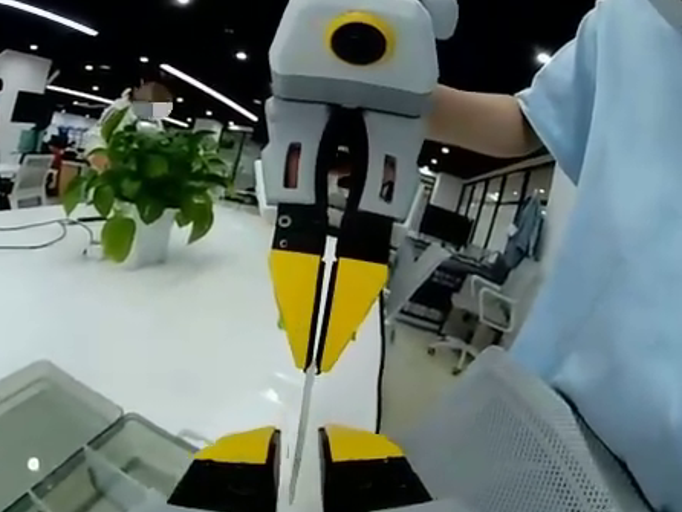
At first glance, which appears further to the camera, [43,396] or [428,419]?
[428,419]

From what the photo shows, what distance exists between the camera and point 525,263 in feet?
8.019

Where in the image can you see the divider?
[302,427]

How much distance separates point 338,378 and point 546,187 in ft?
15.204

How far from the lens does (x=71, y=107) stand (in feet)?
11.897

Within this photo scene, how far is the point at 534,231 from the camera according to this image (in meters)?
2.430

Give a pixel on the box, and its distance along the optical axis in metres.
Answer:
(52, 476), 0.095 metres

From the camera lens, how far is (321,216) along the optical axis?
0.135 metres

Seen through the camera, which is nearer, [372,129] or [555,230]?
[372,129]

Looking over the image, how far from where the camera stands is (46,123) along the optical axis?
7.220 feet

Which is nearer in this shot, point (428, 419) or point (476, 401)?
point (476, 401)

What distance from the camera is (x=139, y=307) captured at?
0.411 metres

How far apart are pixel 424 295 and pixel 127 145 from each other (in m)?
2.815

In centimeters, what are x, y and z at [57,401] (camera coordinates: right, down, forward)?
(-22.4, 11.3, 16.2)

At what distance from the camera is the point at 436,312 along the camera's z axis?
3003mm

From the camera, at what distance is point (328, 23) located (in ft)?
0.340

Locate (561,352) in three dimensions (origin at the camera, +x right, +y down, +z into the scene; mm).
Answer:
(177, 69, 202)

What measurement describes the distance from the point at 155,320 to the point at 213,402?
18.4 cm

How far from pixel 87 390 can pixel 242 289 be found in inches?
17.54
